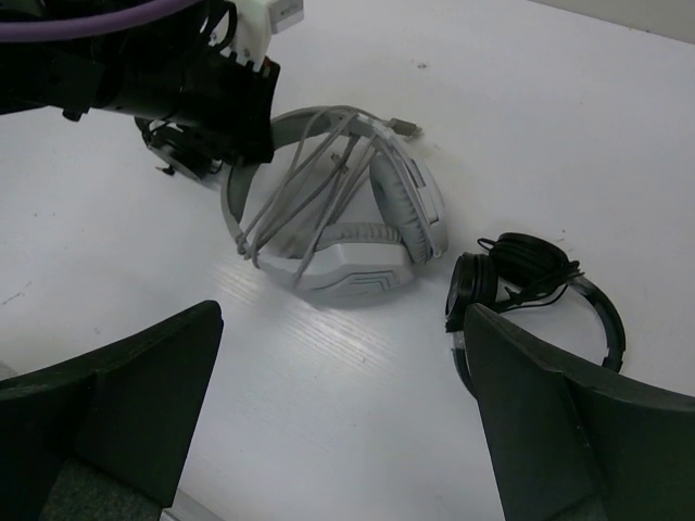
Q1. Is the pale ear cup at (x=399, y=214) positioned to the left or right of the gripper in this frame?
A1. Right

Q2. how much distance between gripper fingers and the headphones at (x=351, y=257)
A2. About 0.223 m

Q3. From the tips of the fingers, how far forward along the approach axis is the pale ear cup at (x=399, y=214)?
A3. About 0.198 m

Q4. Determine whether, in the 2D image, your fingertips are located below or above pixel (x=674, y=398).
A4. Above

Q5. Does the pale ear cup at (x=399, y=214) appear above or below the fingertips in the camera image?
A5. Above

